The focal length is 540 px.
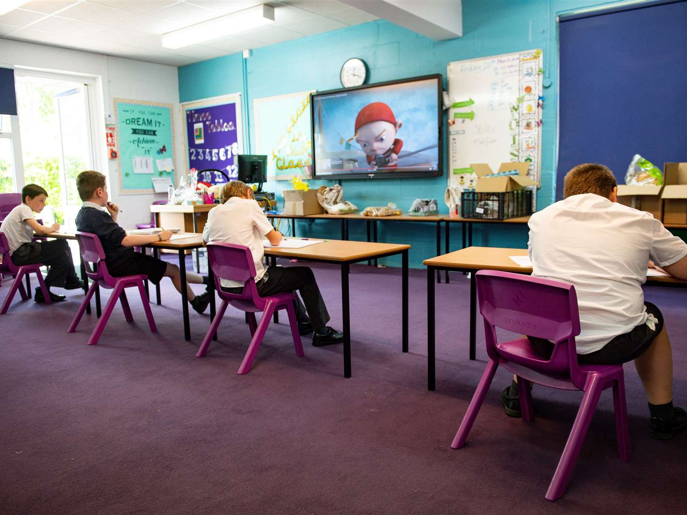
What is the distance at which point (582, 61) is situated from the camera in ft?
15.8

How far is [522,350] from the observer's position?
6.13 feet

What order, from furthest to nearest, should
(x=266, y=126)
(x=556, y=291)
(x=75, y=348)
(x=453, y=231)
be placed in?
(x=266, y=126)
(x=453, y=231)
(x=75, y=348)
(x=556, y=291)

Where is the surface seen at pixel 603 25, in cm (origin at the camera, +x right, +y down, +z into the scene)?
(224, -200, 468)

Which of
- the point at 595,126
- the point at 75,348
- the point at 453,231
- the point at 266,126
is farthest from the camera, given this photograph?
the point at 266,126

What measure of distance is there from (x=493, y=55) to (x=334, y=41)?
2.02 m

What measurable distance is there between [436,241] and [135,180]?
4.61 meters

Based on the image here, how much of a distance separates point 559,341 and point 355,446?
33.4 inches

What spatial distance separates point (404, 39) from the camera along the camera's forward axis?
581 cm

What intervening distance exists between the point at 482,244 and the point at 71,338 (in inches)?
149

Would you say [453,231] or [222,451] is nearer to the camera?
[222,451]

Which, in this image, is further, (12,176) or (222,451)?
(12,176)

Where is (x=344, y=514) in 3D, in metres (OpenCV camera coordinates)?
(0.00, 0.77, 1.62)

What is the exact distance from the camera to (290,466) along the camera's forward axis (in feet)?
6.22

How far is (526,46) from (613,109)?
99 centimetres

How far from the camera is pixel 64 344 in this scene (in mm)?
3457

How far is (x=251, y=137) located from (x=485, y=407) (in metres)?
5.85

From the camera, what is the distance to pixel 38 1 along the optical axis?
5.13 metres

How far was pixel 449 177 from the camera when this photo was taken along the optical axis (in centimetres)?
568

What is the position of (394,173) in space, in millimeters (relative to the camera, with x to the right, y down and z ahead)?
(563, -932, 6004)

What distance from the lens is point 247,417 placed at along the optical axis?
90.9 inches

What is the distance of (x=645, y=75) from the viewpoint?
456 cm
